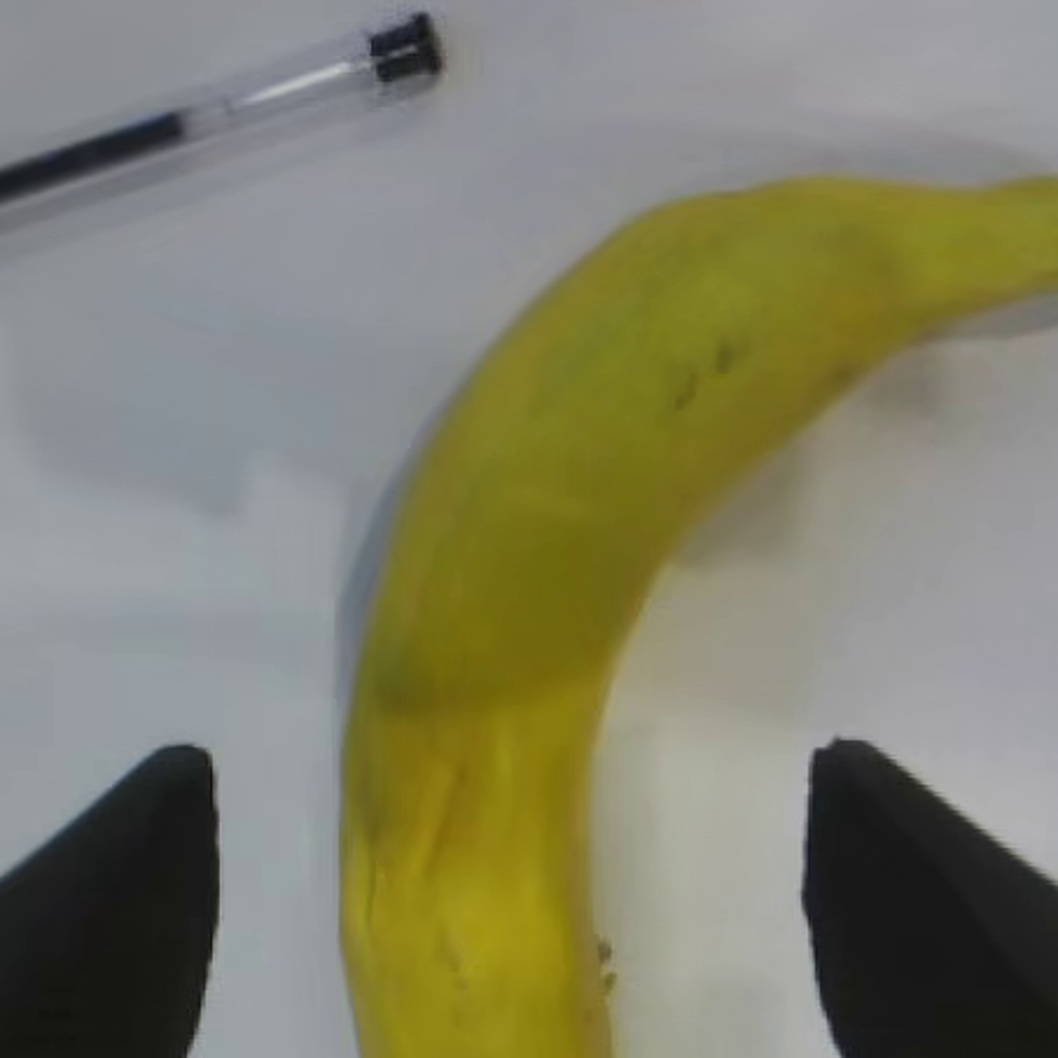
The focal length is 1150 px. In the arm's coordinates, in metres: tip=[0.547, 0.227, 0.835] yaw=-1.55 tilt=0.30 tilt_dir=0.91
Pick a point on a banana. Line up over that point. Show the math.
Banana: at (554, 564)
Where the gripper would land: (545, 750)
Gap right in the picture ~ 0.000 m
Gap up in the picture ~ 0.023 m
Picture right, in the arm's axes = (cos(yaw), sin(yaw)) = (cos(-1.55), sin(-1.55)) = (0.021, -1.000)
Picture up, in the arm's axes = (-sin(yaw), cos(yaw)) = (1.000, 0.021)
Move = gap right * picture right + gap up * picture up = 0.000 * (0.021, -1.000) + 0.023 * (1.000, 0.021) = (0.023, 0.000) m
Target = tip + move = (0.547, 0.227) + (0.023, 0.000) = (0.570, 0.227) m
Distance to move = sqrt(0.023**2 + 0.000**2) = 0.023 m
Lined up already (within 0.02 m)? 0.023 >= 0.02, so no
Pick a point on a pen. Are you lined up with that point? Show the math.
Pen: at (87, 150)
Where the gripper would land: (545, 750)
Gap right in the picture ~ -0.077 m
Gap up in the picture ~ 0.076 m
Picture right, in the arm's axes = (cos(yaw), sin(yaw)) = (cos(-1.55), sin(-1.55)) = (0.021, -1.000)
Picture up, in the arm's axes = (-sin(yaw), cos(yaw)) = (1.000, 0.021)
Move = gap right * picture right + gap up * picture up = -0.077 * (0.021, -1.000) + 0.076 * (1.000, 0.021) = (0.074, 0.079) m
Target = tip + move = (0.547, 0.227) + (0.074, 0.079) = (0.621, 0.306) m
Distance to move = sqrt(0.074**2 + 0.079**2) = 0.108 m
Lined up (within 0.02 m)? 0.108 >= 0.02, so no
